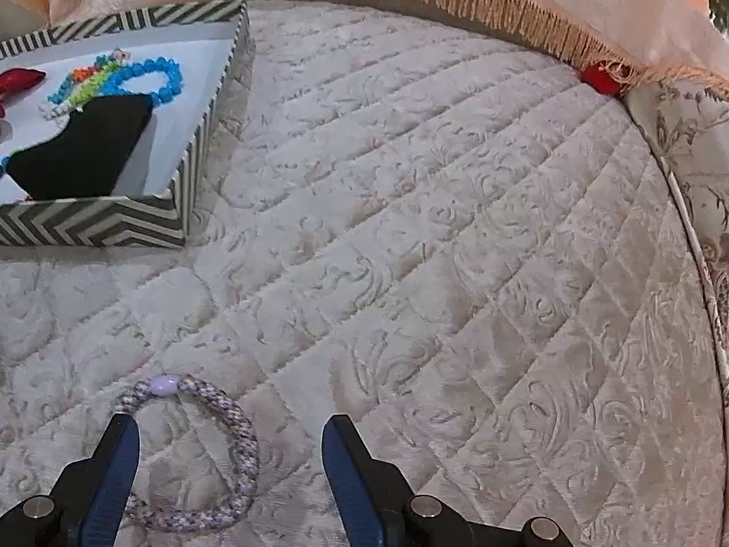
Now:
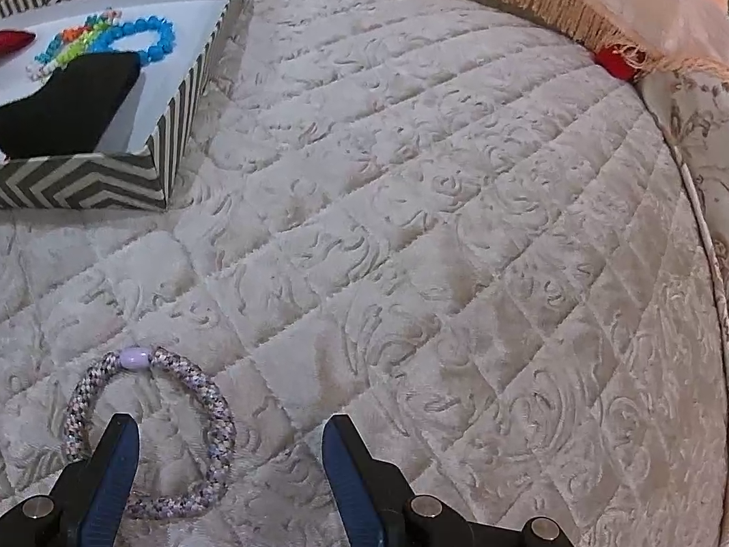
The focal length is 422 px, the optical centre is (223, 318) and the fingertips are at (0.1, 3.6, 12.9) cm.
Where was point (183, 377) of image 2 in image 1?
[210, 401]
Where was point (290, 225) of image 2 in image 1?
[300, 259]
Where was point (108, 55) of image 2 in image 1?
[121, 98]
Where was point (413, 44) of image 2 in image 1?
[408, 78]
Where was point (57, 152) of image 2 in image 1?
[82, 194]
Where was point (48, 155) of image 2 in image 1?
[74, 197]
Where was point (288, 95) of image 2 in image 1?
[293, 135]
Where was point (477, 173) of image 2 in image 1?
[471, 202]
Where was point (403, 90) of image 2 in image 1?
[399, 126]
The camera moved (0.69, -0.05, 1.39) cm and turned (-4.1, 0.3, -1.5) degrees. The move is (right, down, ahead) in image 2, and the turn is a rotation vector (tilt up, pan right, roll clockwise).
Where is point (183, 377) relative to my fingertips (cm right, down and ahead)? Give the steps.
Match in image 1: (210, 401)
Lens distortion: small
Corrected for the turn = (210, 401) rotated by (4.1, -0.3, 1.5) degrees = (206, 370)
Disparity in x = 206 - 183 = 23 px
Pixels from centre = 206 - 223 = -17 px
Depth = (focal length × move right - pixels from centre × move ahead) / disparity = (422 × 0.69 - (-17) × 1.39) / 23 = (291.18 - (-23.63)) / 23 = 314.81 / 23 = 13.7 cm
Right of the camera = (x - centre x) × depth / focal length = (183 - 223) × 13.7 / 422 = -1.3 cm
Down from the camera = (y - centre y) × depth / focal length = (377 - 318) × 13.7 / 422 = 1.9 cm
From the fingertips = (right, down, depth) - fingertips = (-1.3, 1.9, 13.7) - (0.1, 3.6, 12.9) = (-1.4, -1.7, 0.8) cm
Between the fingers? maybe
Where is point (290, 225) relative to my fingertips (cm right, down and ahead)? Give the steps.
Match in image 1: (300, 259)
Lens distortion: small
Corrected for the turn = (300, 259) rotated by (4.1, -0.3, 1.5) degrees = (301, 230)
Disparity in x = 301 - 290 = 11 px
Pixels from centre = 301 - 223 = 78 px
Depth = (focal length × move right - pixels from centre × move ahead) / disparity = (422 × 0.69 - 78 × 1.39) / 11 = (291.18 - 108.42) / 11 = 182.76 / 11 = 16.6 cm
Right of the camera = (x - centre x) × depth / focal length = (290 - 223) × 16.6 / 422 = 2.6 cm
Down from the camera = (y - centre y) × depth / focal length = (225 - 318) × 16.6 / 422 = -3.7 cm
From the fingertips = (right, down, depth) - fingertips = (2.6, -3.7, 16.6) - (0.1, 3.6, 12.9) = (2.5, -7.3, 3.7) cm
Between the fingers? no
